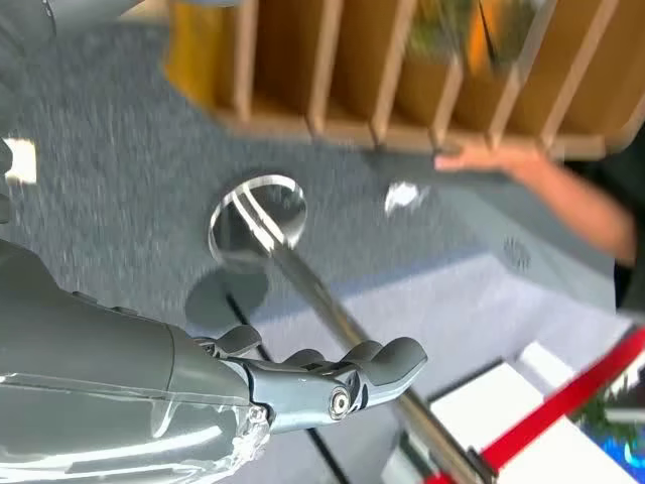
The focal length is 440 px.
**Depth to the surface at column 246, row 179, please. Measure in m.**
1.16 m

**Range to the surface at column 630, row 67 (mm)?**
180 mm

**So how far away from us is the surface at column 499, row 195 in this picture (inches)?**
45 in

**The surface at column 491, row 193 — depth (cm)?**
116 cm

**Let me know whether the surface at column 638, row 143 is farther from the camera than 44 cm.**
yes

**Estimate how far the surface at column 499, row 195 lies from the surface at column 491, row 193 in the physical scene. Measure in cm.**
3 cm

